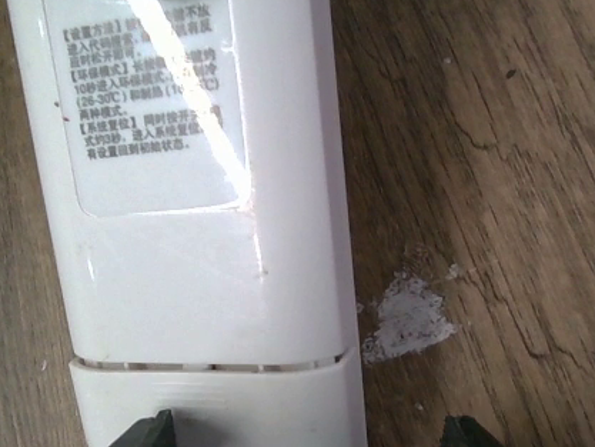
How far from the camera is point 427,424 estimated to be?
0.108 meters

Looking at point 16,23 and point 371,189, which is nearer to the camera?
point 16,23

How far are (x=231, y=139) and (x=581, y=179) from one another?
0.239ft

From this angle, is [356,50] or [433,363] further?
[356,50]

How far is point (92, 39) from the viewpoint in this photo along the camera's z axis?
89 millimetres

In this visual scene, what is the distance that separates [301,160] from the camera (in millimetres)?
86

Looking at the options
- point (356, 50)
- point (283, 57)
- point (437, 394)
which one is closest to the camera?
point (283, 57)

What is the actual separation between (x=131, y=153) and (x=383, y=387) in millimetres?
67

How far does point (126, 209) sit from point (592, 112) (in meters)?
0.095

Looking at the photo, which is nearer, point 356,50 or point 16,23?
point 16,23

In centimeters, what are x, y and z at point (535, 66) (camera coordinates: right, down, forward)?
(5.2, -3.4, 12.0)

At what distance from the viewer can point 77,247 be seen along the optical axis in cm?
9.7

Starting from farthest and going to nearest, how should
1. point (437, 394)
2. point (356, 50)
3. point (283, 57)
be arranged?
point (356, 50), point (437, 394), point (283, 57)

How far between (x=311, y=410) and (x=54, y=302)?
8.1 centimetres

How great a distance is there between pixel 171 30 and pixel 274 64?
1.7 centimetres

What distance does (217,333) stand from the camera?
3.59 inches

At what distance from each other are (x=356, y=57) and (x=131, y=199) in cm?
6.7

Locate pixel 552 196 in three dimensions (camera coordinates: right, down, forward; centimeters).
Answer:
(5.3, -0.6, 11.2)

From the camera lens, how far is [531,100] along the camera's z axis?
11.8cm

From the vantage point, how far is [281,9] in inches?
3.27

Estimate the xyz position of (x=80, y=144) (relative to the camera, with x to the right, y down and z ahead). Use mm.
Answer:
(-35, -13, 93)

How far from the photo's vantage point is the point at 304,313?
3.49 inches

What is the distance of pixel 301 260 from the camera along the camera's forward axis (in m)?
0.088
